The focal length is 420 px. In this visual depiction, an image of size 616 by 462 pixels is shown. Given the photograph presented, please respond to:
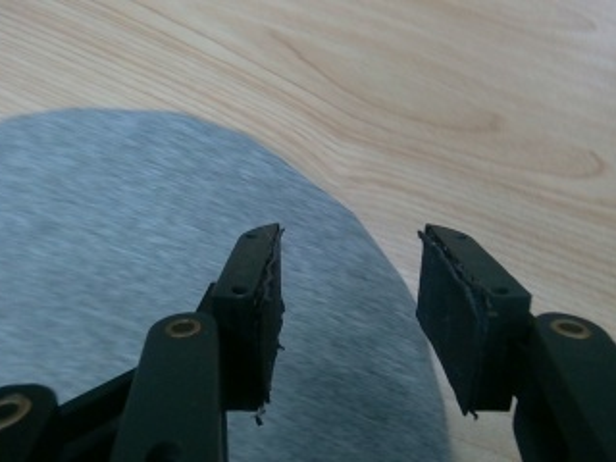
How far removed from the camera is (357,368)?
0.131 meters

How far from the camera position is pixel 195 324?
0.071 metres

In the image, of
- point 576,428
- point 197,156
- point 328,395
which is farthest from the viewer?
point 197,156

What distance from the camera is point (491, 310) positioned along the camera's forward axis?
2.74 inches

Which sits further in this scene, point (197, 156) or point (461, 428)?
point (197, 156)

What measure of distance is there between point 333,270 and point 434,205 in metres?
0.046

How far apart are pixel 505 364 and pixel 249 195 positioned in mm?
103

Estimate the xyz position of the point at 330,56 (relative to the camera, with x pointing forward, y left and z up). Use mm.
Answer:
(173, -9, 72)

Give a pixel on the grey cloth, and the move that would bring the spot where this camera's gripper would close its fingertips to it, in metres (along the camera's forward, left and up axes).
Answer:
[83, 239], offset (0.031, 0.088, 0.004)

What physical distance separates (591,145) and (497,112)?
0.127 ft

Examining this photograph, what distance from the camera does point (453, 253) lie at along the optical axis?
86 millimetres

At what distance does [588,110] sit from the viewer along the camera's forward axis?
6.52 inches

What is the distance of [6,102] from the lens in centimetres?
16.6

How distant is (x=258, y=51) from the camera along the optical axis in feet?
0.569

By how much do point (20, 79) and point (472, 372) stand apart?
0.635 ft

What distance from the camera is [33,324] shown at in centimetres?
13.6

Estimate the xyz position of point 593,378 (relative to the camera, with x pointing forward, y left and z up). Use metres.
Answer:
(0.055, -0.039, -0.020)

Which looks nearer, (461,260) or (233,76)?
(461,260)
